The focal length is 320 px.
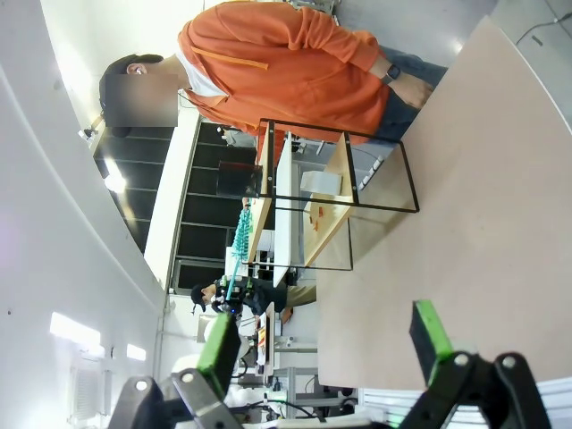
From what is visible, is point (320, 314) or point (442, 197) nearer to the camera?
point (442, 197)

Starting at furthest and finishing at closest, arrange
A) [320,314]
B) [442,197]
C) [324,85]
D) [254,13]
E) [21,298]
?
[21,298], [320,314], [324,85], [254,13], [442,197]

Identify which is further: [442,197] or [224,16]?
[224,16]

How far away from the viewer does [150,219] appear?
5653 millimetres

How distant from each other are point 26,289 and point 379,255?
2110 millimetres

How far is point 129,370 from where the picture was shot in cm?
357.0

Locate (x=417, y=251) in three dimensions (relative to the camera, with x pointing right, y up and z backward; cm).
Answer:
(28.8, -6.8, -66.3)

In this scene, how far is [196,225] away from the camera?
5.834 meters

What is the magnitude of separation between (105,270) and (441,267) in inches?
126.55

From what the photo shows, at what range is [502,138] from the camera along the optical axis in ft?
1.388

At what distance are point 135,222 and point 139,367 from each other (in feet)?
8.909

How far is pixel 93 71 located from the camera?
170.99 inches

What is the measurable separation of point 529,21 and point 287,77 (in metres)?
1.325

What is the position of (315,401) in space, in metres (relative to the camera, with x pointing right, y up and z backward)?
(0.212, -1.342, -2.121)

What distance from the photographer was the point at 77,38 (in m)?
3.518

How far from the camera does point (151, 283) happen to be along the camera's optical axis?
468.4cm

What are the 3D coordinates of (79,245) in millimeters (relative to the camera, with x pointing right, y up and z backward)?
(-1763, -209, -2336)

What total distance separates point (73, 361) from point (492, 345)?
9.659 ft

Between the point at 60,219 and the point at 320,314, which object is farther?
the point at 60,219

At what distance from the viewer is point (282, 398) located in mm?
2163

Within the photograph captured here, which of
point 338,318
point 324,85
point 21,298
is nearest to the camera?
point 324,85

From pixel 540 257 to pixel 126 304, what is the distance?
414.6 centimetres

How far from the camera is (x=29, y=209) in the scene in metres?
1.594
